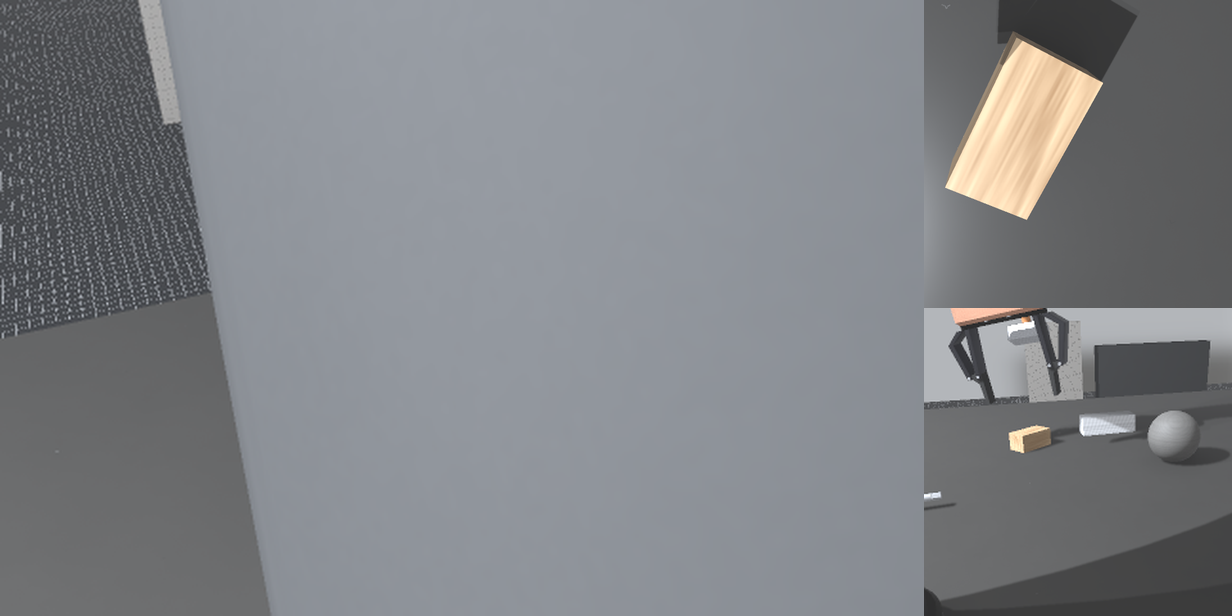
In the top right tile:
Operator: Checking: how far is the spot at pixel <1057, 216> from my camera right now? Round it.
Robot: about 18 cm
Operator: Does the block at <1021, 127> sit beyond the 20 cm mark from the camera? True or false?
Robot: false
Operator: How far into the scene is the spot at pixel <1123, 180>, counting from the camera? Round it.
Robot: about 18 cm
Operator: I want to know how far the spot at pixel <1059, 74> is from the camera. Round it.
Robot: about 13 cm
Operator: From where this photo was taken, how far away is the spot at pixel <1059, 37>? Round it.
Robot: about 15 cm
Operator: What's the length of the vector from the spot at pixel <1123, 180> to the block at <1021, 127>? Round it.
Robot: about 6 cm
